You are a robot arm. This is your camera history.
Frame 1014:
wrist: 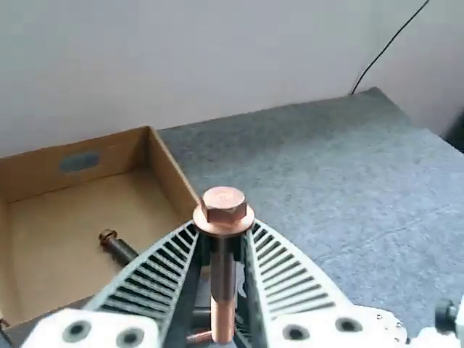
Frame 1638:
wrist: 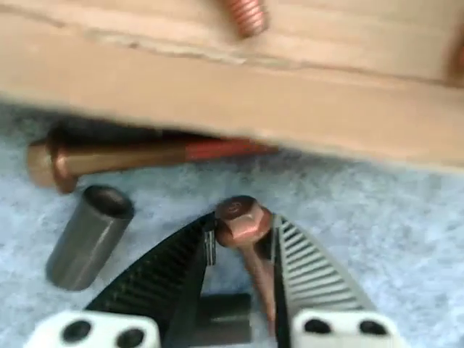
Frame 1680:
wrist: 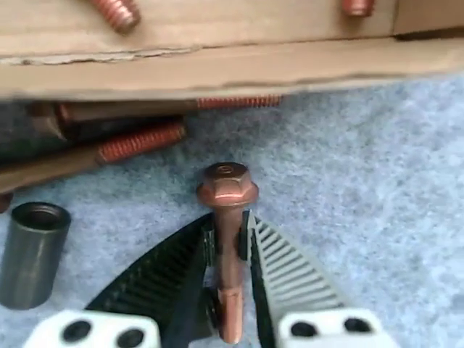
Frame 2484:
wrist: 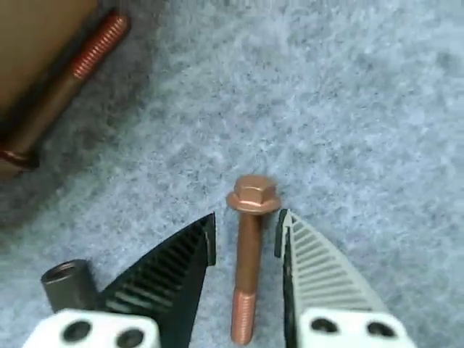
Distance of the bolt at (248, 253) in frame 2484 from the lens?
Somewhere near 12.1 cm.
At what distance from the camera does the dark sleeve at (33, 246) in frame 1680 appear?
I'd estimate 12.1 cm.
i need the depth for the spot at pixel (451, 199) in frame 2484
12.0 cm, roughly.
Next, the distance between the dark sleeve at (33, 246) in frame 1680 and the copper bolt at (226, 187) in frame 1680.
roughly 7.5 cm
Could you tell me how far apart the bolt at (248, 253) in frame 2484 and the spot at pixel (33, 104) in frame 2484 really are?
Just about 9.3 cm.
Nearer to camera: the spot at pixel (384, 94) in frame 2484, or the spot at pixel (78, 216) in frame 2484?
The spot at pixel (384, 94) in frame 2484 is closest.
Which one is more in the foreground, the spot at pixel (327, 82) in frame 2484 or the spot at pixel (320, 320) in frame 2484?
Looks like the spot at pixel (320, 320) in frame 2484.
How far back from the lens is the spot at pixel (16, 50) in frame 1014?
Roughly 34.6 cm from the viewpoint.
